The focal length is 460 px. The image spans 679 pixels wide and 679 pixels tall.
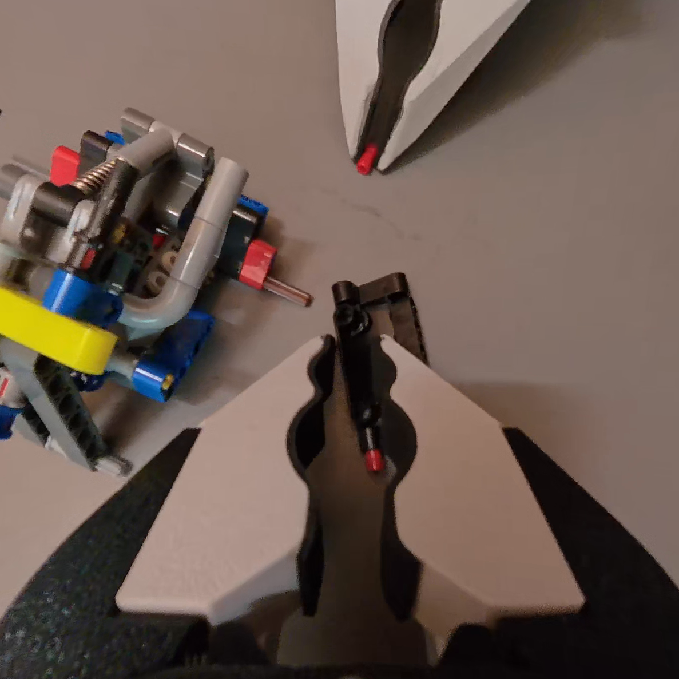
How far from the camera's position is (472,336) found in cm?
15.8

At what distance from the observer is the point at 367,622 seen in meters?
0.12

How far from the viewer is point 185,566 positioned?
6.6 cm

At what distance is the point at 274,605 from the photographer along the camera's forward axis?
65mm

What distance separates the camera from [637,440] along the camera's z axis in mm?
145

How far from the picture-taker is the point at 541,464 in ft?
0.28

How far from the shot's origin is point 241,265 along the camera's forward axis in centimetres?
15.5

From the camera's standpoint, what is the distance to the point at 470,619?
0.197 feet

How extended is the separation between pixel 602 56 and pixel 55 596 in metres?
0.26

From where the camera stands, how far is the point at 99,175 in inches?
4.40

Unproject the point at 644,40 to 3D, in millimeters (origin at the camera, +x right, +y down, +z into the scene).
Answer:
(130, -124, 206)

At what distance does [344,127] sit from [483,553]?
15.0 cm

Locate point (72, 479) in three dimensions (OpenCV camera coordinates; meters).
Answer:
(-0.081, 0.044, 0.138)

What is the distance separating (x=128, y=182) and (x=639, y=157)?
187 mm

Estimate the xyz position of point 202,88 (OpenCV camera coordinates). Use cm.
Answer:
(-5.2, -9.4, 19.2)
